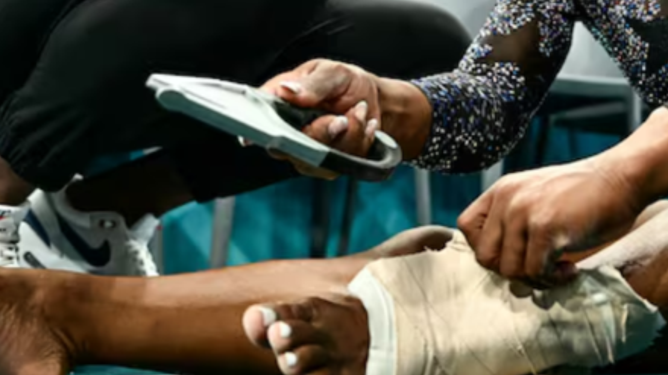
The camera sees the white sneaker at (88, 237) at a depth of 7.9ft.
